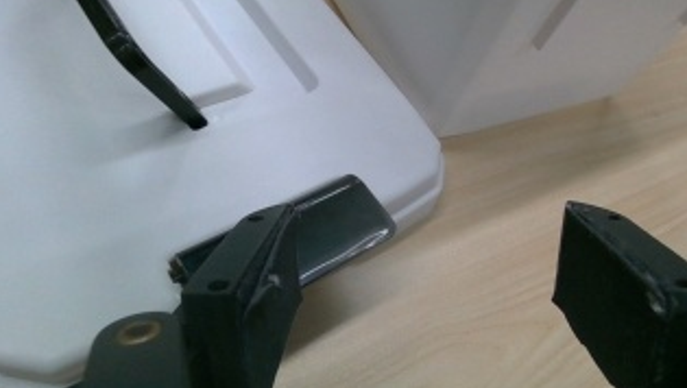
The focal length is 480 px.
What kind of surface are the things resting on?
They are on a light brown surface with a wood-grain look.
What's the camera depth reading for pixel x=162, y=1?
218 mm
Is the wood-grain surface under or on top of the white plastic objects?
Under
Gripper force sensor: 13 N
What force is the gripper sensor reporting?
13 N
Is it pixel x=258, y=125 or pixel x=123, y=49 that's farther from the camera?
pixel x=258, y=125
How far is it from pixel x=123, y=49 over to the point at pixel x=86, y=195?
48 mm
Find the distance between the point at pixel x=86, y=195 and the camera.
160 mm
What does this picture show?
A close-up from a gripper with dark jaws shows a white plastic case-like object with black parts, next to another white object on a light wood-grain surface.
